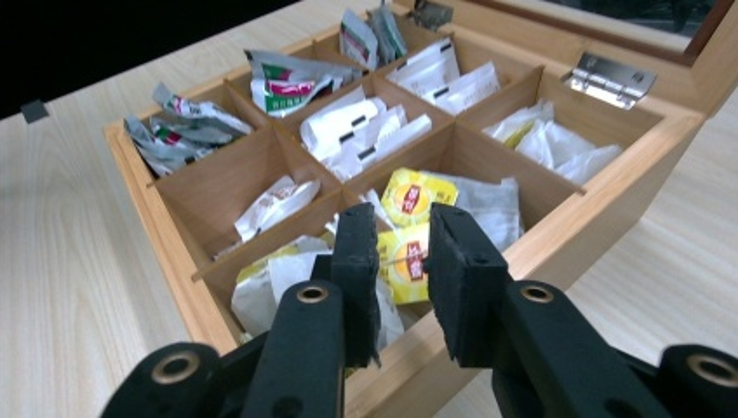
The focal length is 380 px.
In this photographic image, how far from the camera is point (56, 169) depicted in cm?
33.5

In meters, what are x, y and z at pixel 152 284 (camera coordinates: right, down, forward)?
(-0.137, 0.048, 0.238)

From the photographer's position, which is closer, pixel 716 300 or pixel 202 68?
pixel 716 300

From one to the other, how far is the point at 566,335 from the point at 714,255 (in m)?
0.216

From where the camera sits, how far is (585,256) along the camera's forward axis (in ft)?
0.589

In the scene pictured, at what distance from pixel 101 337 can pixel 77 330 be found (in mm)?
19

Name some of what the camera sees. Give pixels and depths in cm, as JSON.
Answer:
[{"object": "yellow tea packet", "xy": [402, 262], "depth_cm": 14.0}]

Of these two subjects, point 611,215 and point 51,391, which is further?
point 51,391

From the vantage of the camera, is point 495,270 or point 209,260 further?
point 209,260

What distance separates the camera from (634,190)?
6.44 inches

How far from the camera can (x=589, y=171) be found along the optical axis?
0.576ft

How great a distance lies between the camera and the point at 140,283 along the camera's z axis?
0.241 metres

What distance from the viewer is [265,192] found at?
23.0 cm

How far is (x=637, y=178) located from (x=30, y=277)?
36.0cm

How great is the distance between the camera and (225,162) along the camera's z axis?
20.3 cm

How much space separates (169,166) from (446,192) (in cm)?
14.5

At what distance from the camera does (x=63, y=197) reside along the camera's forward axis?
30.8cm

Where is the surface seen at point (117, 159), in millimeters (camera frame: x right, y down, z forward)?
(-138, -27, 206)
